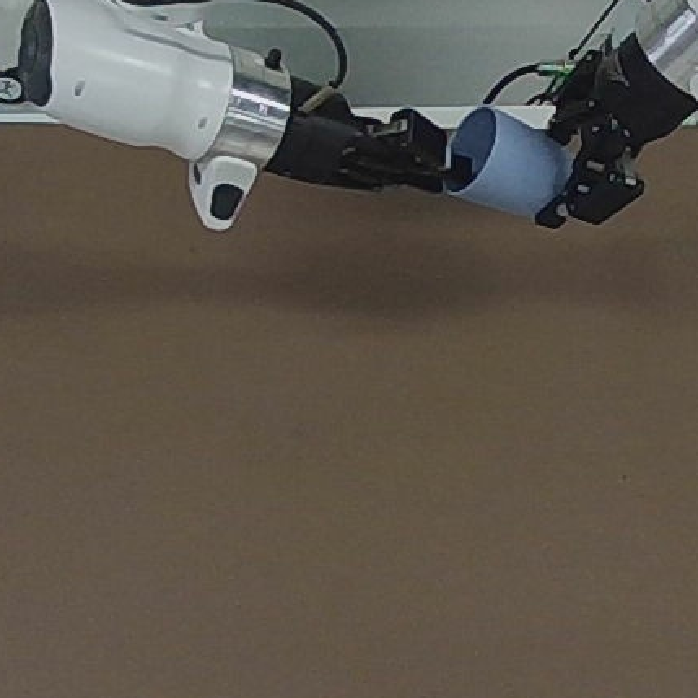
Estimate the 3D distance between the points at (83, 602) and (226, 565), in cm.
13.0
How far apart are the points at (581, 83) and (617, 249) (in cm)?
35.4
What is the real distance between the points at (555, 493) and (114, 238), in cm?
55.3
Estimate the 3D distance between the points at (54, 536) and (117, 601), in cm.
9.0
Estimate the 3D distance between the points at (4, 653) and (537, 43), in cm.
152.2
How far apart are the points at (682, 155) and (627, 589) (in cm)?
56.5
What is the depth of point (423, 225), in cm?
114.7
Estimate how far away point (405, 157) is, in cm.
79.0
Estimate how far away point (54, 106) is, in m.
0.656
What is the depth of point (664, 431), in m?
0.995
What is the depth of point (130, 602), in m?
0.887
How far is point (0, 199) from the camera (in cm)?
116.6
